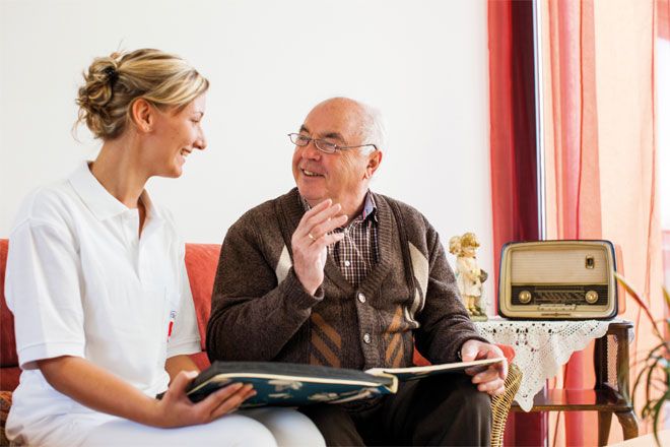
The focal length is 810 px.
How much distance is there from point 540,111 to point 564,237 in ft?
1.96

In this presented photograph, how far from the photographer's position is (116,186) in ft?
4.90

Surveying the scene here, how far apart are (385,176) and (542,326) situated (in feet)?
3.32

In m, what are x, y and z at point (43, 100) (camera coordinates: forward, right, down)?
(2.34, -0.85, -0.36)

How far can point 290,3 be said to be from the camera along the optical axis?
294 centimetres

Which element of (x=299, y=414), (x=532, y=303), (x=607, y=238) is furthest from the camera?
(x=607, y=238)

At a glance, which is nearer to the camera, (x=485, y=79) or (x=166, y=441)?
(x=166, y=441)

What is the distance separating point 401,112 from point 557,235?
0.82 meters

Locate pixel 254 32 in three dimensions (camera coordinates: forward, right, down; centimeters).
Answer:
(283, -28, -67)

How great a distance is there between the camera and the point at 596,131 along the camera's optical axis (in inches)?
125

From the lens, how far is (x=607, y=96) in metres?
3.13

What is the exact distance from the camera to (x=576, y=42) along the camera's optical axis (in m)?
3.26

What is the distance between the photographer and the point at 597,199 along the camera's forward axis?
124 inches

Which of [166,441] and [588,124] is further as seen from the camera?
[588,124]

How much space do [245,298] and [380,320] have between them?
1.00 ft

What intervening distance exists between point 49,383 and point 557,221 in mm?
2474

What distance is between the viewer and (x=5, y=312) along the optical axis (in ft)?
6.12

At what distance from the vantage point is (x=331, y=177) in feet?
6.23

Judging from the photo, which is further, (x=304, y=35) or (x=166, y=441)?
(x=304, y=35)

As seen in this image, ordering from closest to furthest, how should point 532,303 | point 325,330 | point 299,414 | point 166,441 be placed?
point 166,441, point 299,414, point 325,330, point 532,303

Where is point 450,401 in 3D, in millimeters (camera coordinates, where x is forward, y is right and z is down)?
(1629, 233, 360)

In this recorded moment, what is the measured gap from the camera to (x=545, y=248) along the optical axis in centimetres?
259

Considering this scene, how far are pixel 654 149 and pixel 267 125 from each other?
56.0 inches
